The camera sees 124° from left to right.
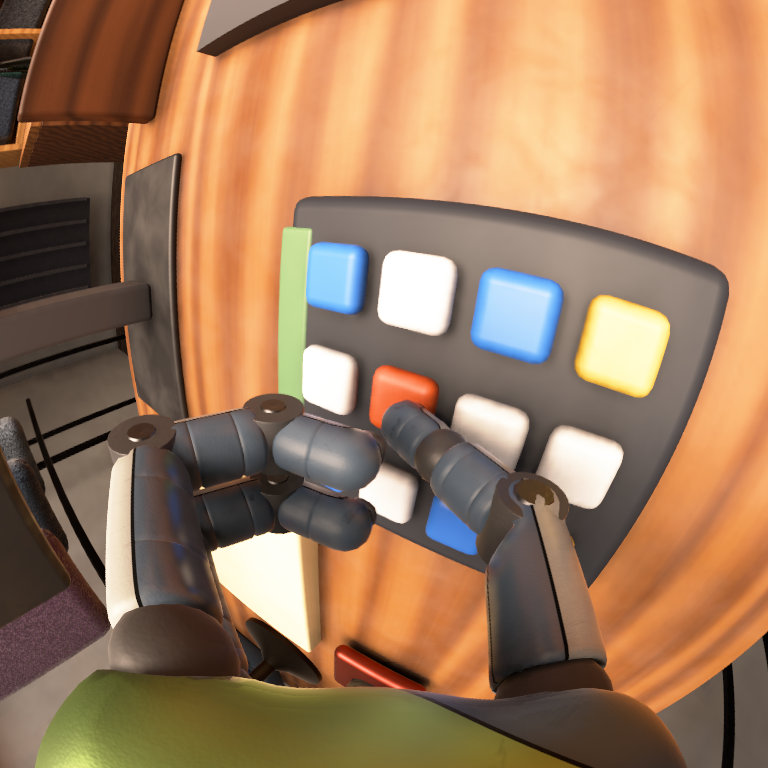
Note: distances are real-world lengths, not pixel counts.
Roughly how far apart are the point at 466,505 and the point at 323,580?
24.2 centimetres

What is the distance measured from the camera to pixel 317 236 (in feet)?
0.46

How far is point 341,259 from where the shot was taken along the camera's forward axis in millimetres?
127

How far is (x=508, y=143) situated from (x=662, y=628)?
10.44 inches

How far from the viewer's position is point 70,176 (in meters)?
1.53

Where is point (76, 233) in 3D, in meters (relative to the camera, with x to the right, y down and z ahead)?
(-2.113, -1.034, 1.622)

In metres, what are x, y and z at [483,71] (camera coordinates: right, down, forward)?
(0.041, -0.130, 0.103)

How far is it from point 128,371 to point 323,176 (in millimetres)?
2607

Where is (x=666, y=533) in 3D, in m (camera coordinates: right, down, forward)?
(0.133, 0.070, 0.119)

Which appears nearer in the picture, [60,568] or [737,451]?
[737,451]

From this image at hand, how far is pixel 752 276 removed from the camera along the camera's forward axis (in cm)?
7.6

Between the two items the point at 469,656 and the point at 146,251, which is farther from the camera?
the point at 146,251

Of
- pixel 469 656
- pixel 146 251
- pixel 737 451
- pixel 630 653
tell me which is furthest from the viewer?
pixel 146 251

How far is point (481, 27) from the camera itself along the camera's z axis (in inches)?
3.67

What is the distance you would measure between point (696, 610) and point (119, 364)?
9.772ft

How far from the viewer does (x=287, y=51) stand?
139 mm

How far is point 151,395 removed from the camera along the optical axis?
330mm

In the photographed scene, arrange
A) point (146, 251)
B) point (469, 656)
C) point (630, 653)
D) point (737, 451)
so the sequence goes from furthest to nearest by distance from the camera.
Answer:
point (146, 251) > point (469, 656) > point (630, 653) > point (737, 451)

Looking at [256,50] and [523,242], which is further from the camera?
[256,50]

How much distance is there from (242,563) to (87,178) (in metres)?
3.03

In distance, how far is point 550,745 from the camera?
0.02 m

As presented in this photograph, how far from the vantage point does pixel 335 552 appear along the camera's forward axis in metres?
0.24
